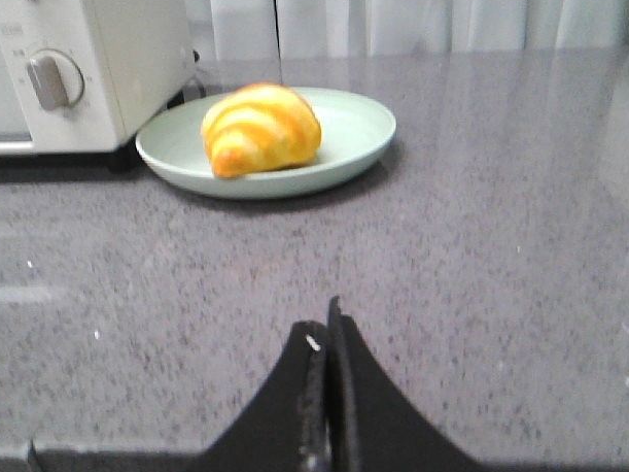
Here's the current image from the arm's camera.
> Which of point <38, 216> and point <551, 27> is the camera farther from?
point <551, 27>
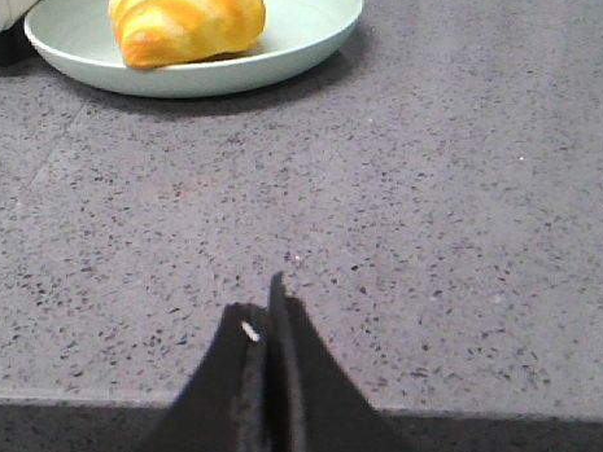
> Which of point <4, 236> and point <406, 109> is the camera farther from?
point <406, 109>
